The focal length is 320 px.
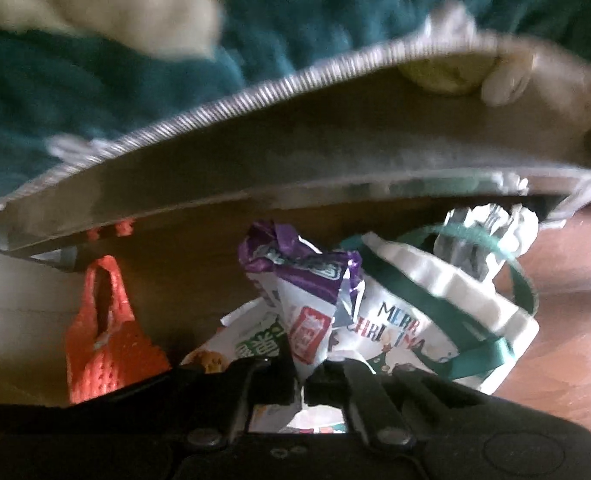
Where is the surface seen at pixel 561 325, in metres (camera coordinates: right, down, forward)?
(0.242, 0.071, 0.207)

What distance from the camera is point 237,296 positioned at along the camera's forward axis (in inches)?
11.87

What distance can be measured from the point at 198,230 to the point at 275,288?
239 mm

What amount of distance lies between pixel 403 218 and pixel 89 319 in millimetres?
346

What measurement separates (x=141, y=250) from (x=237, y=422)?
13.14 inches

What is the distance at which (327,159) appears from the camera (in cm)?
19.0

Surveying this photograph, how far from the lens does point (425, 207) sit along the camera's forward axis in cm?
27.1

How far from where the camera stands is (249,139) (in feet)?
0.645

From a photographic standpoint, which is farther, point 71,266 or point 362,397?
point 71,266

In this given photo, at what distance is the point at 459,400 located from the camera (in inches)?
2.62

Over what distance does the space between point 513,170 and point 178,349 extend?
33.8cm

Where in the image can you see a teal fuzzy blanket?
(92,84)

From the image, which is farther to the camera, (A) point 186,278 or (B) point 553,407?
(A) point 186,278

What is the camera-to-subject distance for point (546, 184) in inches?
7.43

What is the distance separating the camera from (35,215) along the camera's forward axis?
26.1 centimetres

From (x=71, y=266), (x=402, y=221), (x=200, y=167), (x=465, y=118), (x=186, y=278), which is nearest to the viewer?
(x=465, y=118)

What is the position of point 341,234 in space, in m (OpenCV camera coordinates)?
(0.041, -0.005, 0.286)

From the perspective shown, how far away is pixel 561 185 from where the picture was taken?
0.612 ft

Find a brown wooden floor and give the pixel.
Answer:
(579,321)
